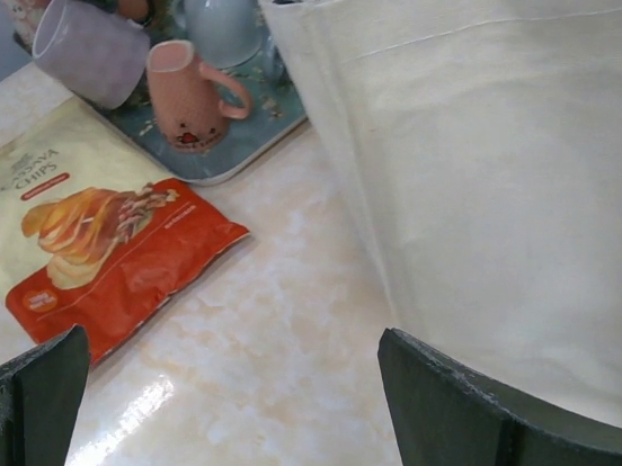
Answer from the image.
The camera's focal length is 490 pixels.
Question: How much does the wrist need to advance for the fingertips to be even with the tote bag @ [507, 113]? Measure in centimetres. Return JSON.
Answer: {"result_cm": 10.7}

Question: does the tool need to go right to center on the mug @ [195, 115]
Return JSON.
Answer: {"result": false}

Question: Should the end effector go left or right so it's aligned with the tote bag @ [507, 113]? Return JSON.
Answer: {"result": "right"}

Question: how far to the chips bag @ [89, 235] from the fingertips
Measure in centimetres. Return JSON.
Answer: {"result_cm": 32.0}

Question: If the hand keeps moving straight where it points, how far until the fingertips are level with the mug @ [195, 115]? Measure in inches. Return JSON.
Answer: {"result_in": 12.7}

